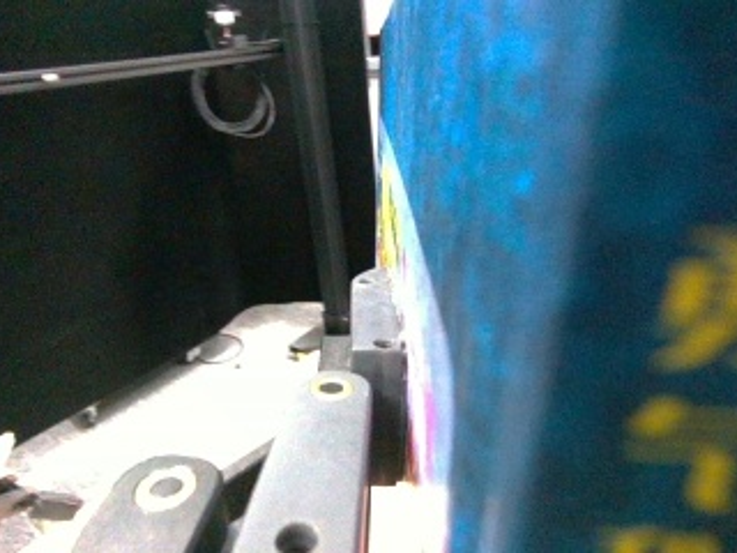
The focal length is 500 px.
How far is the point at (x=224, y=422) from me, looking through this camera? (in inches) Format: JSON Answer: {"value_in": 61.9}
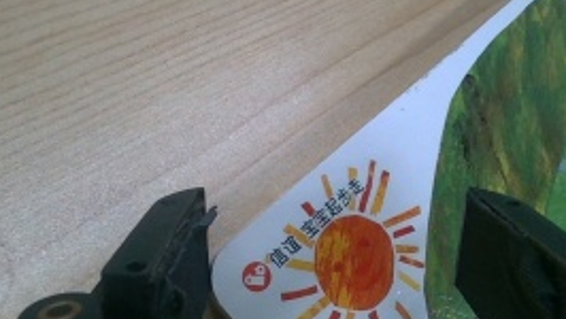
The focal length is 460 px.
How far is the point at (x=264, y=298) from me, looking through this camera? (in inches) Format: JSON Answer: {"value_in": 4.4}
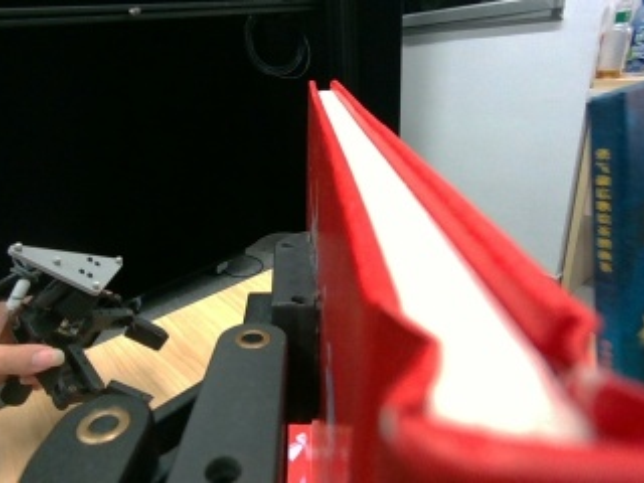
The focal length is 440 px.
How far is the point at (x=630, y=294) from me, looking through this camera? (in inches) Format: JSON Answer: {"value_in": 7.0}
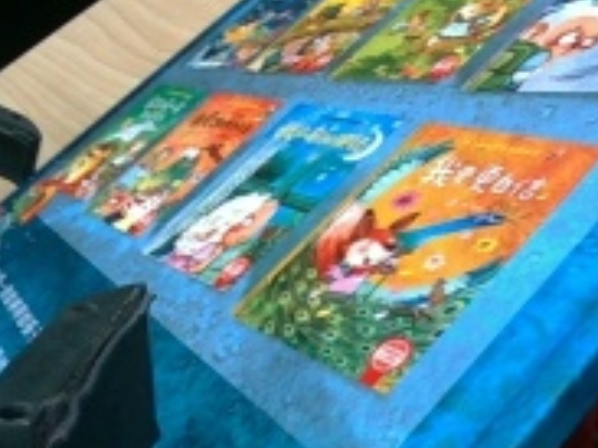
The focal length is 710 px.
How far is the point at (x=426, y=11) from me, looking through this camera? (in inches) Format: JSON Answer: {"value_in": 7.3}
